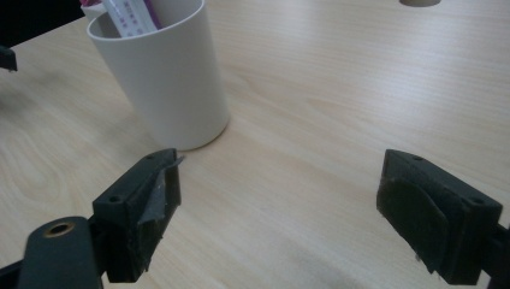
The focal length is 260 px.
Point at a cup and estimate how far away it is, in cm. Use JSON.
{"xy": [161, 64], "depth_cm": 15.6}
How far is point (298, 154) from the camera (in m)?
0.19
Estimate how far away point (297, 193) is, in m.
0.17
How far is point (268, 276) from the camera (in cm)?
13.9
